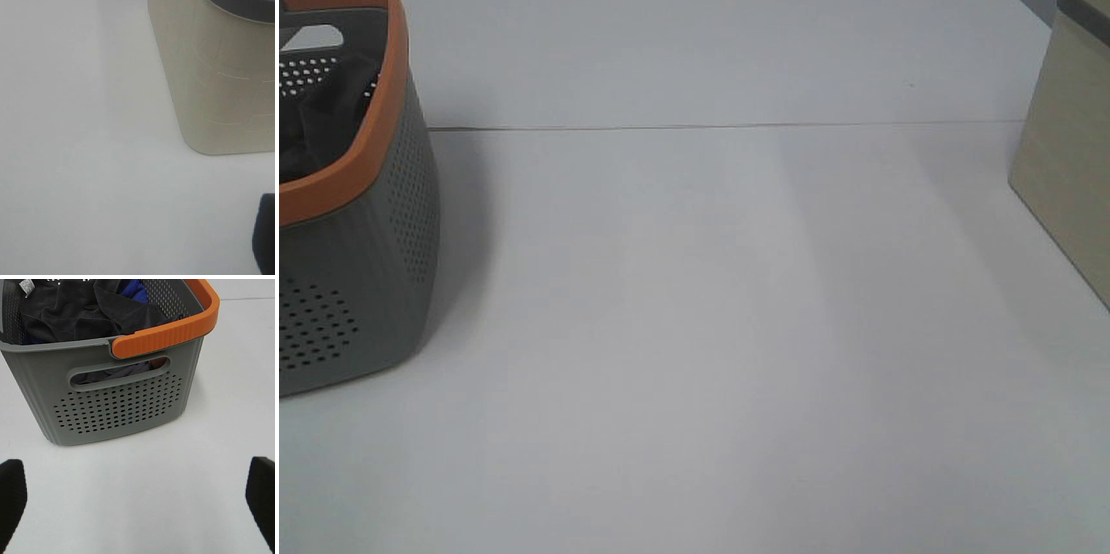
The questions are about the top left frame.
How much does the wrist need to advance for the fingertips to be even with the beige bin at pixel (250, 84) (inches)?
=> Approximately 8 in.
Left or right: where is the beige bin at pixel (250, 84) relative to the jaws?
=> The answer is right.
